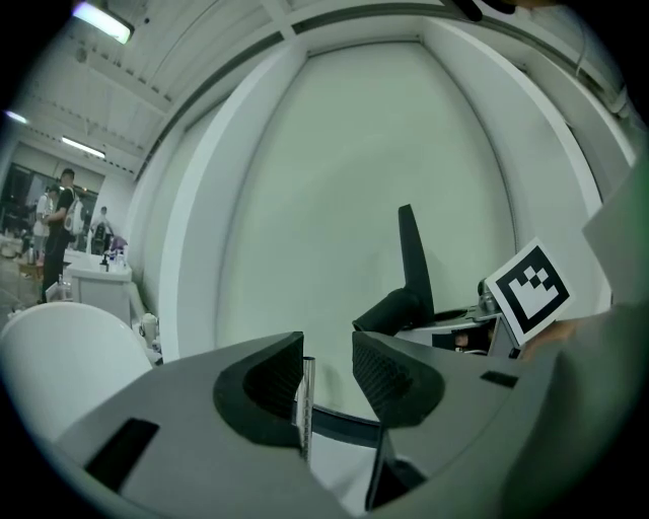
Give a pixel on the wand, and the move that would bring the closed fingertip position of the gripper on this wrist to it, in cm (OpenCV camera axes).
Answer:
(305, 396), offset (-4.5, 20.7, 11.7)

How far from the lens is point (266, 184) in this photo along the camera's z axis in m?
0.52

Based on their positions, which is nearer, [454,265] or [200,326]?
[454,265]

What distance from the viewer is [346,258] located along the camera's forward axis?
38.7cm

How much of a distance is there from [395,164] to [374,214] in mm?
162

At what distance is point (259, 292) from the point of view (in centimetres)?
47.2

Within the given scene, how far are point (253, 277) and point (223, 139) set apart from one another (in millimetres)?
486

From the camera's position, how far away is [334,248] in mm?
400

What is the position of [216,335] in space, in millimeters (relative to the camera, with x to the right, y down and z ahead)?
(-384, 271, 438)

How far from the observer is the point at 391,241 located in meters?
0.35

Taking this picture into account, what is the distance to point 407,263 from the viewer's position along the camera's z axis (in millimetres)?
178

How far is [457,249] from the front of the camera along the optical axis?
0.950 feet

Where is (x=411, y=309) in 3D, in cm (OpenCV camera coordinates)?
(9.6, 5.8, 15.3)

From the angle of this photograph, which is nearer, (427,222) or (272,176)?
(427,222)

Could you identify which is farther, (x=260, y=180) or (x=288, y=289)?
(x=260, y=180)

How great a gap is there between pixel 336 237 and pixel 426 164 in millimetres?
321

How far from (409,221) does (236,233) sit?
540 millimetres

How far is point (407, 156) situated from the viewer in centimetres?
35.1
